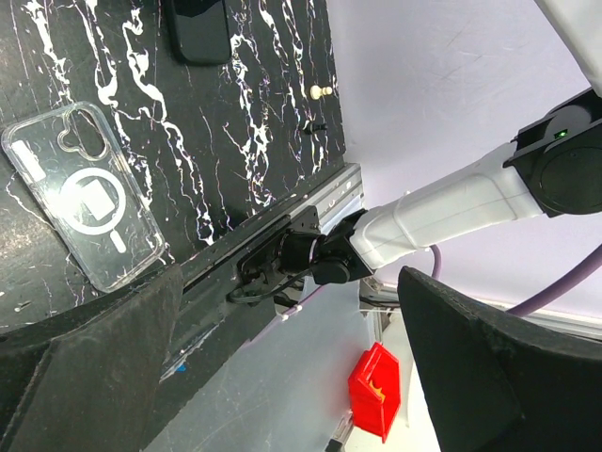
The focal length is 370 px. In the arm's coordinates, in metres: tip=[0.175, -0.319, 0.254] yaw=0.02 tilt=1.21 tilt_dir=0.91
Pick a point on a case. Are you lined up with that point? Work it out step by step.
Case: at (63, 151)
Where the gripper would land if lowered vertically: (22, 243)
Error right in the picture ≈ 0.028 m
Error up in the picture ≈ 0.070 m
Picture right, in the arm's axes = (cos(yaw), sin(yaw)) = (cos(0.02), sin(0.02)) = (1.000, 0.020)
Picture up, in the arm's axes = (-sin(yaw), cos(yaw)) = (-0.020, 1.000)
Move = error right × picture right + error up × picture up = 0.028 × (1.000, 0.020) + 0.070 × (-0.020, 1.000) = (0.027, 0.071) m
New position = tip + move = (0.175, -0.319) + (0.027, 0.071) = (0.202, -0.248) m
Distance to move = √(0.027² + 0.071²) = 0.076 m
Lined up (within 0.02 m)? 0.076 ≥ 0.02, so no
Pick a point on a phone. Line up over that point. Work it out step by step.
Phone: at (199, 32)
Where the gripper would land if lowered vertically: (22, 243)
Error right in the picture ≈ 0.162 m
Error up in the picture ≈ 0.211 m
Picture right, in the arm's axes = (cos(yaw), sin(yaw)) = (cos(0.02), sin(0.02)) = (1.000, 0.020)
Picture up, in the arm's axes = (-sin(yaw), cos(yaw)) = (-0.020, 1.000)
Move = error right × picture right + error up × picture up = 0.162 × (1.000, 0.020) + 0.211 × (-0.020, 1.000) = (0.158, 0.214) m
New position = tip + move = (0.175, -0.319) + (0.158, 0.214) = (0.333, -0.105) m
Distance to move = √(0.158² + 0.214²) = 0.266 m
Already lined up (within 0.02 m)? 0.266 ≥ 0.02, so no
